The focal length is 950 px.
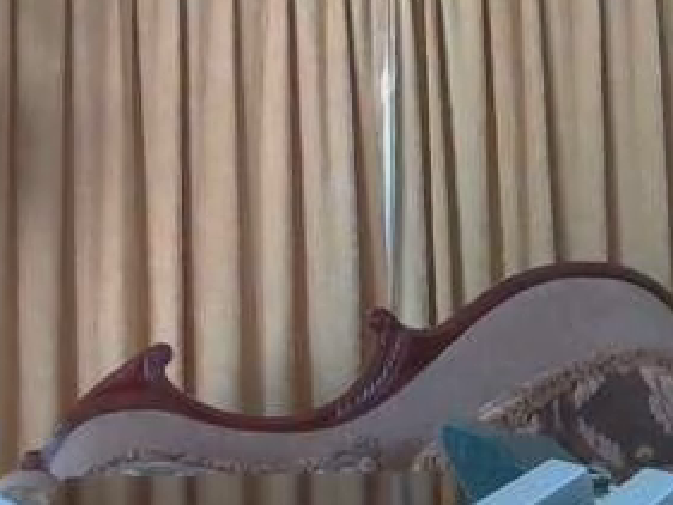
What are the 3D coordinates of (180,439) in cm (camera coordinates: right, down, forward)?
(-37.2, 44.5, 223.1)

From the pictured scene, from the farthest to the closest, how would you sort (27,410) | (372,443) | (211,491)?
(27,410) > (372,443) > (211,491)

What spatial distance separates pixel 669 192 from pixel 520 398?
1251mm

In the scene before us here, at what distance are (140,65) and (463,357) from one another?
4.341 feet

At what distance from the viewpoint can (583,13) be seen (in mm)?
3124

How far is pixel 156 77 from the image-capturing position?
2.85 m

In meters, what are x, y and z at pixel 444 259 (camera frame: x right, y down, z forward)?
(0.321, 0.020, 3.020)

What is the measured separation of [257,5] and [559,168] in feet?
3.53

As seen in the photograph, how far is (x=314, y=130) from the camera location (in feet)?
9.62

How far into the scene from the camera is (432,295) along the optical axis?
2997 mm

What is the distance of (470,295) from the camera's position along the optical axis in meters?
3.01

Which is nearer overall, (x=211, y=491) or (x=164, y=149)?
(x=211, y=491)

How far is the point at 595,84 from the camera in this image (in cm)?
311.6

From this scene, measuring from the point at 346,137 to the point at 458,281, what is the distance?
1.869ft

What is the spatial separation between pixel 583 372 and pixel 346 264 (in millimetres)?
883

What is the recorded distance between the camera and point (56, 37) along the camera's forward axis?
281.5 centimetres

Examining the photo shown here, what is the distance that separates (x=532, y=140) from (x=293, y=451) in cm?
135.1

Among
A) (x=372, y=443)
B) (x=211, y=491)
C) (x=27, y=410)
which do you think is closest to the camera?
(x=211, y=491)

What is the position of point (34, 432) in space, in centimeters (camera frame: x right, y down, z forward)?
(-90.8, 54.5, 275.5)

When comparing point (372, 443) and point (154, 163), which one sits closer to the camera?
point (372, 443)

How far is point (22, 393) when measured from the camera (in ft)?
9.07

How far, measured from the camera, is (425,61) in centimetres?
301.9

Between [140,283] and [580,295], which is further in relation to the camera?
[140,283]
